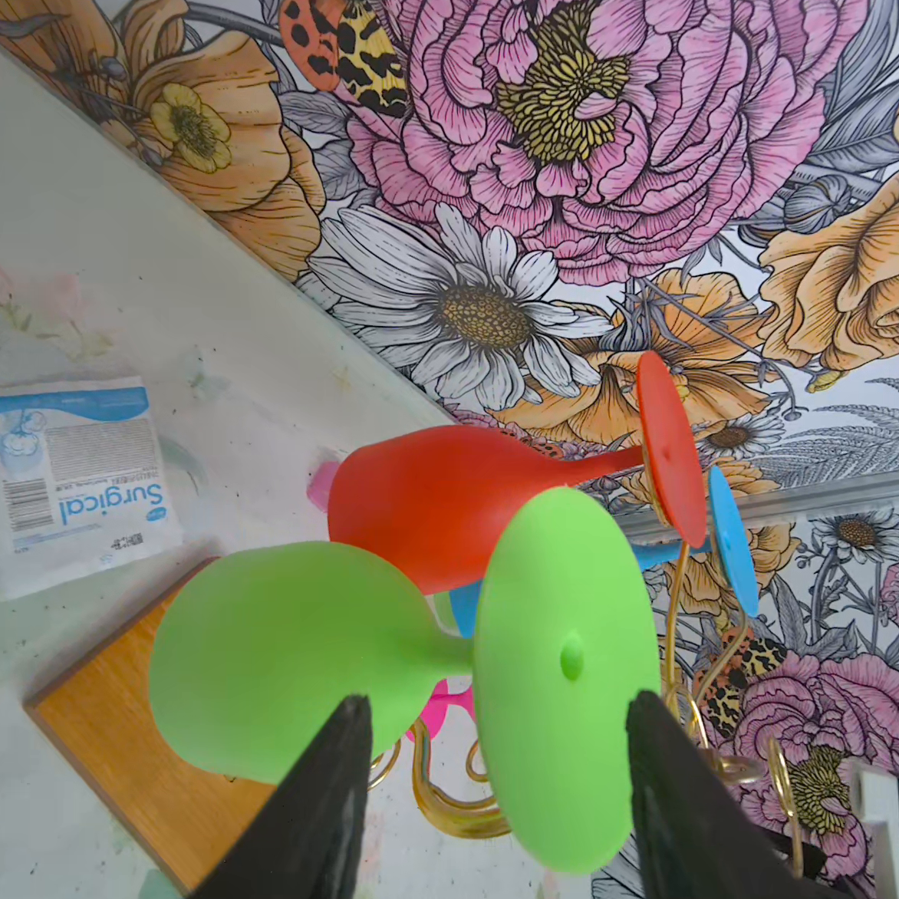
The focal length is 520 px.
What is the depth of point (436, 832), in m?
0.505
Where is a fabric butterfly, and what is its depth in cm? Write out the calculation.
Position in the image: (339, 44)
Opposite edges: (301, 70), (391, 42)
Span in the image = sqrt((391 - 301)**2 + (70 - 42)**2) = 94 px
True span ~ 6.8 cm
Depth = focal length * true span / span in the image = 520 * 6.8 / 94 = 37.6 cm
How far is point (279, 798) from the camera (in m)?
0.071
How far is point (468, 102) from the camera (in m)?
0.375
